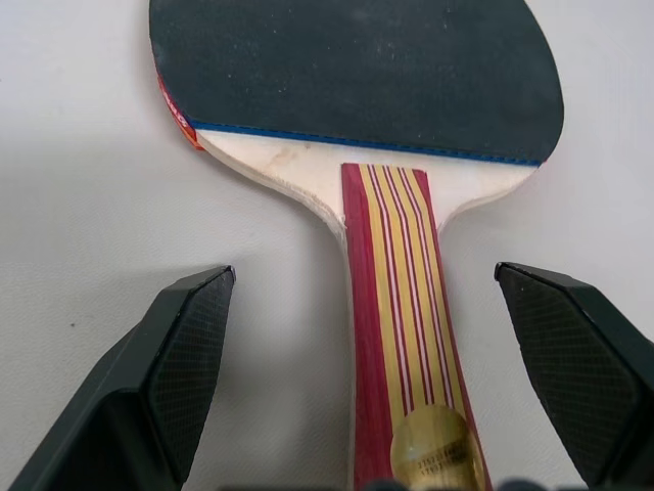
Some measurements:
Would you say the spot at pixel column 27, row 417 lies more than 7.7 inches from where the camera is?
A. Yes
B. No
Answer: B. No
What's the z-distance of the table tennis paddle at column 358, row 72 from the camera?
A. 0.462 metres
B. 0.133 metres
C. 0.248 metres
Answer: B. 0.133 metres
